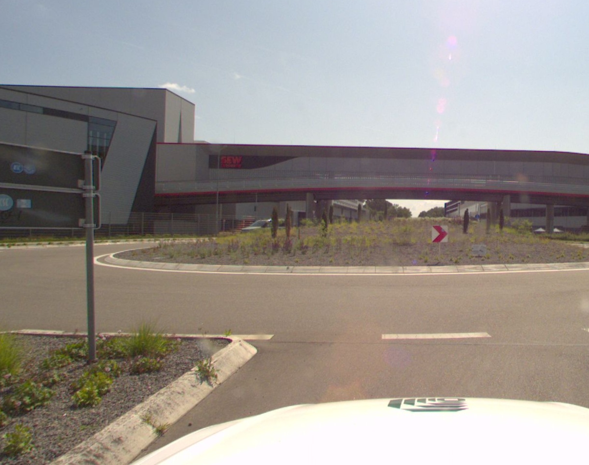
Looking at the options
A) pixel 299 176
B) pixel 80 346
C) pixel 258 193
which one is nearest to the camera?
pixel 80 346

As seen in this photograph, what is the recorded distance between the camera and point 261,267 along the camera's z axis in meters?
14.3

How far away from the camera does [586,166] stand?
6338 cm

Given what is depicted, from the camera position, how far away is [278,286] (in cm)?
1118

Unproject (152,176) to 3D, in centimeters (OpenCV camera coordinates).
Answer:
(-1591, -675, 6319)

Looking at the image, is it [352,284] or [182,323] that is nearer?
[182,323]

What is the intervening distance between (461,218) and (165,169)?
188 feet

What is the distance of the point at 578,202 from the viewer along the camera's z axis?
52.6m

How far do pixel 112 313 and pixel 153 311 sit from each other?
0.63 metres

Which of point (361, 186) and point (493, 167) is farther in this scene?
point (493, 167)

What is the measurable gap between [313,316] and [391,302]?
1.74 m

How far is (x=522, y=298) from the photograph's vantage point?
27.7 ft

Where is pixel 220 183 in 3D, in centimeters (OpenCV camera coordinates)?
(-830, -604, 6270)

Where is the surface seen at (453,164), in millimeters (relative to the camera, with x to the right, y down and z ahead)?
(23484, -10010, 66729)

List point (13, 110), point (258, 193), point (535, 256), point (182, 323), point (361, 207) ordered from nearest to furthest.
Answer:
point (182, 323) < point (535, 256) < point (361, 207) < point (13, 110) < point (258, 193)

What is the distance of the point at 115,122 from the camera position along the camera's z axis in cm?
5973

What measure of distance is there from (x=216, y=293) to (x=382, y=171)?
61.8 meters

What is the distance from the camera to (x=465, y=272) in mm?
12612

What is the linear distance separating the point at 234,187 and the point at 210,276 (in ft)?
161

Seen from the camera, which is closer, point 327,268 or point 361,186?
point 327,268

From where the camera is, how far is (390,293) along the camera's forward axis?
9.67m

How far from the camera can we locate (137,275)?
14325mm

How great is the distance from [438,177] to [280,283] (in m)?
48.3
